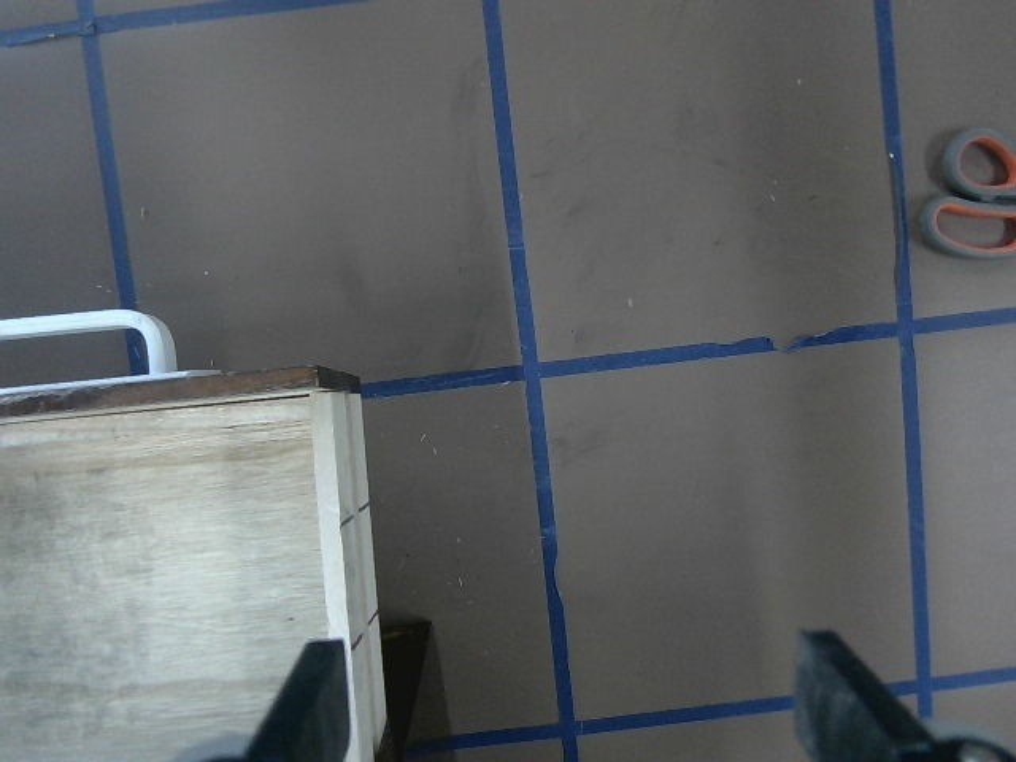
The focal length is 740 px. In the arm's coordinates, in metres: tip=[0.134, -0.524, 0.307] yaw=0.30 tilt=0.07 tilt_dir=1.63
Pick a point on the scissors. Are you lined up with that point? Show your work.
Scissors: at (986, 199)
Going straight down, the gripper lands at: (526, 458)
Gap right in the image ≈ 0.285 m
Gap up in the image ≈ 0.154 m
Image right, in the arm's axes = (cos(yaw), sin(yaw)) = (cos(0.30), sin(0.30)) = (0.955, 0.296)
Image up, in the arm's axes = (-sin(yaw), cos(yaw)) = (-0.296, 0.955)
Move = gap right * image right + gap up * image up = 0.285 * (0.955, 0.296) + 0.154 * (-0.296, 0.955) = (0.227, 0.231) m
Goal = tip + move = (0.134, -0.524) + (0.227, 0.231) = (0.361, -0.293) m
Distance to move = sqrt(0.227^2 + 0.231^2) = 0.324 m
Lined up (within 0.02 m)? 0.324 >= 0.02, so no
